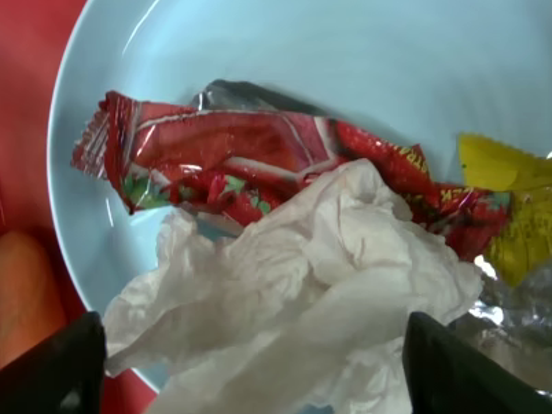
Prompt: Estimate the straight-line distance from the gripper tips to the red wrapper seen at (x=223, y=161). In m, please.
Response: about 0.049 m

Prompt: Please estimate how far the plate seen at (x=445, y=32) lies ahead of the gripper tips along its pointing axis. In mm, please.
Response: about 80 mm

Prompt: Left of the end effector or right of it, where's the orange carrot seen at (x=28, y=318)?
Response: left

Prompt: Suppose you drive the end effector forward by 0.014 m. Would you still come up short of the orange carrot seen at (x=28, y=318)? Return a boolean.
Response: true

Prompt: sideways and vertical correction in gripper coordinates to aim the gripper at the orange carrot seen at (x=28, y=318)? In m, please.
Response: 0.071 m left; 0.028 m down

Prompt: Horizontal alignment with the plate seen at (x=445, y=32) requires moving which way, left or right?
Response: right

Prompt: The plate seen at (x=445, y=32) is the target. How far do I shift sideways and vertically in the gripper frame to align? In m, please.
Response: 0.061 m right; 0.051 m up

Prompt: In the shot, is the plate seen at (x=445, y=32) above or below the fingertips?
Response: above

